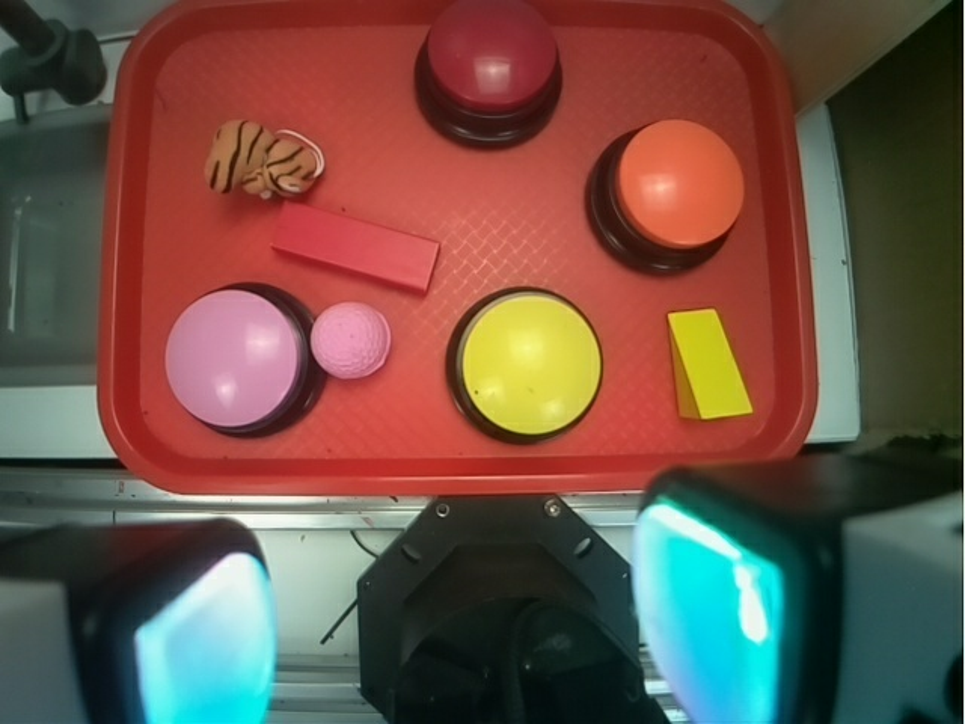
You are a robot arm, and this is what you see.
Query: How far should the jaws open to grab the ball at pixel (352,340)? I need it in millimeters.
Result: 40 millimeters
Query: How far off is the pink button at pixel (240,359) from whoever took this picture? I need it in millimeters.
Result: 245 millimeters
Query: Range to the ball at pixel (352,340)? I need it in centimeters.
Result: 24.4 centimeters
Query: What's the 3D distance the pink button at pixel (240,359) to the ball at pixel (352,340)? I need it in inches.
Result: 2.2 inches
